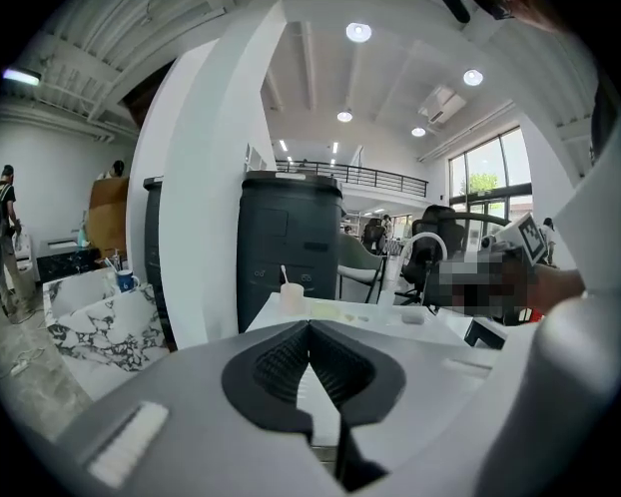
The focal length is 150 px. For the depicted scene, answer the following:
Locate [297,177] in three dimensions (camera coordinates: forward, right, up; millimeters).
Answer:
(593, -56, 299)

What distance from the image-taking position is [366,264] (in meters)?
1.152

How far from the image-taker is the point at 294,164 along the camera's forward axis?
5.769m

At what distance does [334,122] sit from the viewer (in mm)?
4843

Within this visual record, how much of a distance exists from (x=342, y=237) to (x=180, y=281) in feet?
3.308

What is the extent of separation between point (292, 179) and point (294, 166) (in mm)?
6050

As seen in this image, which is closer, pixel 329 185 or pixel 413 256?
pixel 329 185

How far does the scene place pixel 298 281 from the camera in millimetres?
716

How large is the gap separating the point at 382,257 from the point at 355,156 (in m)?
6.079

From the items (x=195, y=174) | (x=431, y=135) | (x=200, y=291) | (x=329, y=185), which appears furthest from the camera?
(x=431, y=135)

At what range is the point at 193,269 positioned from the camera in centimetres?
41.9

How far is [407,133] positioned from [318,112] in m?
3.736

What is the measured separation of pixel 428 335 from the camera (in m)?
0.409

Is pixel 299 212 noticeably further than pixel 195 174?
Yes

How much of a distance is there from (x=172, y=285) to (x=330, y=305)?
2.027 feet

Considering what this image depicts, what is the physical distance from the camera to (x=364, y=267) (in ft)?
3.821

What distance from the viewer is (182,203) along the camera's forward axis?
1.268 ft

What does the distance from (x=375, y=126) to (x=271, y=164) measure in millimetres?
5151

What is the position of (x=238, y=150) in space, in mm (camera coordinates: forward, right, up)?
(515, -295, 403)

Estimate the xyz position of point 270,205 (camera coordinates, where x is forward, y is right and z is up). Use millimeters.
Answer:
(663, -185, 200)

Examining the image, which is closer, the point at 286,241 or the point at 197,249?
the point at 197,249

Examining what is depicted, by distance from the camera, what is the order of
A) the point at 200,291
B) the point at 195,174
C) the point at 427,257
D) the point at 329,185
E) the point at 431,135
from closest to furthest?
the point at 195,174, the point at 200,291, the point at 329,185, the point at 427,257, the point at 431,135

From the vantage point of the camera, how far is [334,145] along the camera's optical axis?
5.304 meters
